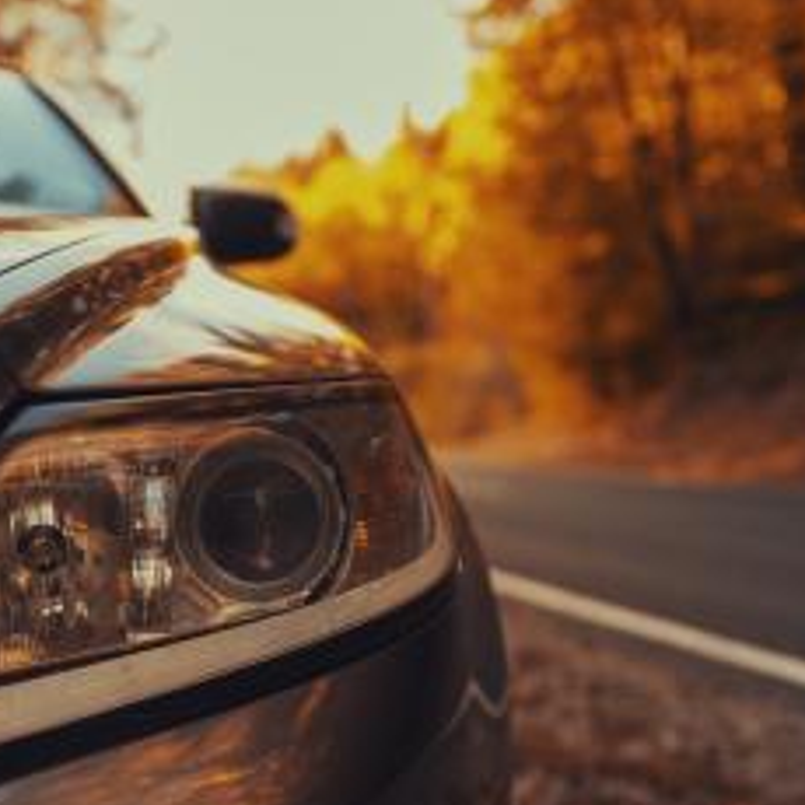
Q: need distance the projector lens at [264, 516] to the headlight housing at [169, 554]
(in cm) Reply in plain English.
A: The distance is about 7.4 centimetres.
